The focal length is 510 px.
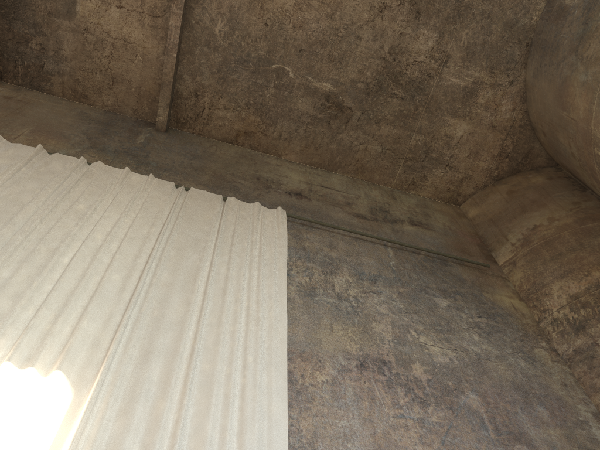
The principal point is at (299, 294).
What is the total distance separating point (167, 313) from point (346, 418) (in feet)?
6.70

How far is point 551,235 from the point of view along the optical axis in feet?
28.8

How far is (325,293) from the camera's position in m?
6.67

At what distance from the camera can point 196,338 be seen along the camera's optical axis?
494 centimetres

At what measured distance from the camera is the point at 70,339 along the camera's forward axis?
14.7 feet

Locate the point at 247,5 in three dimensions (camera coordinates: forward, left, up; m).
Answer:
(8.96, 0.91, 5.03)

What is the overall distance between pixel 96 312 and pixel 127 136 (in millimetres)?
5265

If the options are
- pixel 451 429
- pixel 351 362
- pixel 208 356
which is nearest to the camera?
pixel 208 356

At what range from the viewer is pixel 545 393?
622 centimetres

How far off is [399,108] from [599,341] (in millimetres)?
5681

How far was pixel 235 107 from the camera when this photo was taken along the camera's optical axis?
32.5 ft

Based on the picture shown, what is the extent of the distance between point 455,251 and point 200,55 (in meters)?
5.82

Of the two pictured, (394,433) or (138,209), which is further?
(138,209)

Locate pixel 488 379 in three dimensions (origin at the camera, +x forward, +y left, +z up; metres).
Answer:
(6.12, -2.24, -1.01)

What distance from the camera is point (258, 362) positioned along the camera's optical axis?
16.2ft

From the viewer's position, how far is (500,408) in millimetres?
5733

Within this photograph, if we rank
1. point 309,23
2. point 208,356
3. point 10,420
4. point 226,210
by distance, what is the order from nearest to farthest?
point 10,420
point 208,356
point 226,210
point 309,23

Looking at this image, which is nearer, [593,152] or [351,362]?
[351,362]

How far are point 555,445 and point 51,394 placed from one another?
16.2ft

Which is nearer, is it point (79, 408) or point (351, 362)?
point (79, 408)

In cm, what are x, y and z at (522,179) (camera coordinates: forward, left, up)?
(1052, -454, 235)

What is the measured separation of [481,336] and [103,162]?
6.17 metres

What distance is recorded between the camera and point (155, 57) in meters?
9.38
